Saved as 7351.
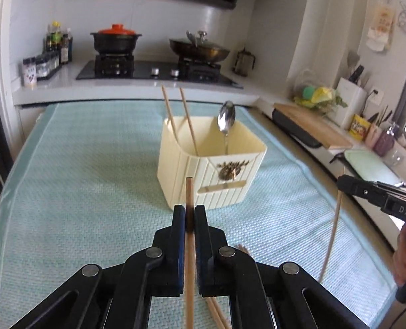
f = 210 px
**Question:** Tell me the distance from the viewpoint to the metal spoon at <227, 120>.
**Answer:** 400 mm

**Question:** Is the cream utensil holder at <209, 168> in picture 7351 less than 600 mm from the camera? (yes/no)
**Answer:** yes

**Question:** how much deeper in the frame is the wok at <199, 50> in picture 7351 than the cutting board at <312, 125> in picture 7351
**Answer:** 148 mm

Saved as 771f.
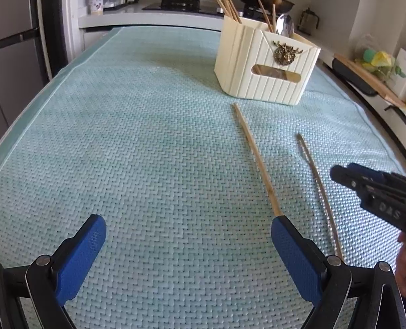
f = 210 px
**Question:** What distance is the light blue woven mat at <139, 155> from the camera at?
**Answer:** 219 mm

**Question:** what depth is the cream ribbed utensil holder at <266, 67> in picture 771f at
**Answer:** 295 mm

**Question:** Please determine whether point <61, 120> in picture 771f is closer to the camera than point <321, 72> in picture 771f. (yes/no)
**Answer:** yes

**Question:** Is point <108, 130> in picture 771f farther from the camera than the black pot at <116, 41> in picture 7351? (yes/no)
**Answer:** no

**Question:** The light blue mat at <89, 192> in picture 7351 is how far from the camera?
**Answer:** 335 mm

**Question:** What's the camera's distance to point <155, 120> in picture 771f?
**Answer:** 263 mm

